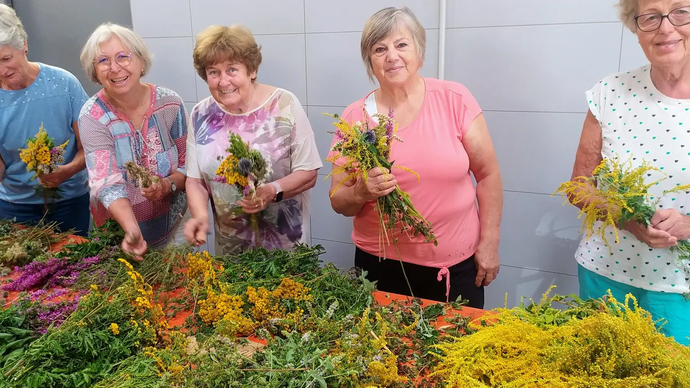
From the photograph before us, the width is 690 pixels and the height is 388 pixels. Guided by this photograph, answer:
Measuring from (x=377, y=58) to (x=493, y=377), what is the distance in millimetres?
1328

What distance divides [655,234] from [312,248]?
1.20 meters

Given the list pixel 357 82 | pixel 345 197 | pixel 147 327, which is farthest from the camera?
pixel 357 82

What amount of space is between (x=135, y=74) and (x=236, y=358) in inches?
65.9

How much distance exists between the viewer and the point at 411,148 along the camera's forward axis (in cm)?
215

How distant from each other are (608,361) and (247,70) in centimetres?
180

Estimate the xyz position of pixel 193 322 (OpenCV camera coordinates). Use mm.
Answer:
(-512, 433, 1779)

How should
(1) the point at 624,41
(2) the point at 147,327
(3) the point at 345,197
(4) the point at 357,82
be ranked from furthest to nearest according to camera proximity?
(4) the point at 357,82
(1) the point at 624,41
(3) the point at 345,197
(2) the point at 147,327

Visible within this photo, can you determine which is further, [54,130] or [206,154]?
[54,130]

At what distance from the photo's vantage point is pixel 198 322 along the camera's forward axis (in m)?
1.78

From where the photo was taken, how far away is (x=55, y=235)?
270 centimetres

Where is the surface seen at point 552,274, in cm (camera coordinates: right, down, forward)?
(113, 44, 289)

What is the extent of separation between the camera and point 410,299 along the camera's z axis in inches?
74.1

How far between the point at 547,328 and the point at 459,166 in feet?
2.71

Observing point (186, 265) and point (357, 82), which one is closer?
point (186, 265)

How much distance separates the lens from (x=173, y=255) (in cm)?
220

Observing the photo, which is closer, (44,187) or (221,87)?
(221,87)

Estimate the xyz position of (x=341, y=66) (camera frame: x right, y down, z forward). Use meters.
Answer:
(-0.02, -0.76, 3.16)

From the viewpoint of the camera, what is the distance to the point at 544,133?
2753mm

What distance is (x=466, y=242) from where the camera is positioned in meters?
2.25

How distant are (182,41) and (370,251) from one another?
219 cm

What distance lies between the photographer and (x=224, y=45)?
89.0 inches

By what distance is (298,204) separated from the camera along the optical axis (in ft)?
8.28
